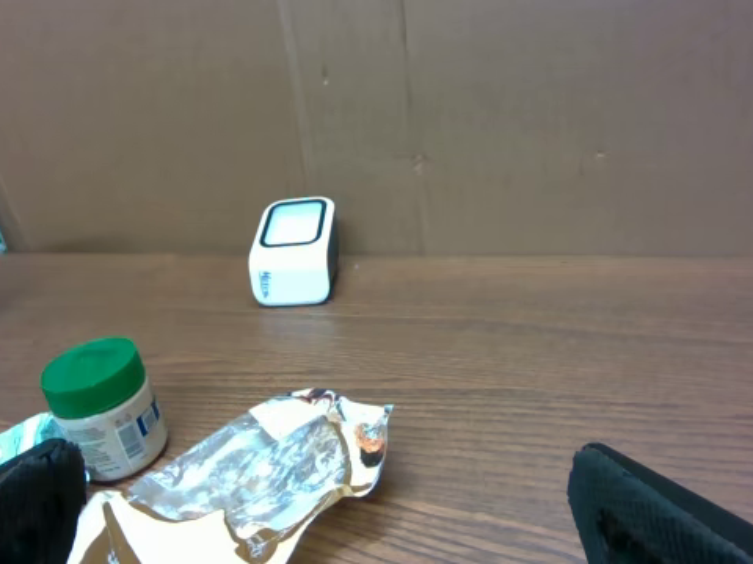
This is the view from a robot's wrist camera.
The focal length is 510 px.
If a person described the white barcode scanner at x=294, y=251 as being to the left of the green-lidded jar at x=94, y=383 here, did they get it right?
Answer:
No.
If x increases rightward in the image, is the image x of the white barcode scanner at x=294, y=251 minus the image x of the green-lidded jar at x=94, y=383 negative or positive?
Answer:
Positive.
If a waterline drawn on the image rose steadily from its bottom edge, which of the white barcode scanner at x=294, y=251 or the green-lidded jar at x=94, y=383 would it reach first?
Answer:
The green-lidded jar.
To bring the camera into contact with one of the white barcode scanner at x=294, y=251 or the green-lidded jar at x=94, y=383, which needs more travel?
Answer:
The white barcode scanner.
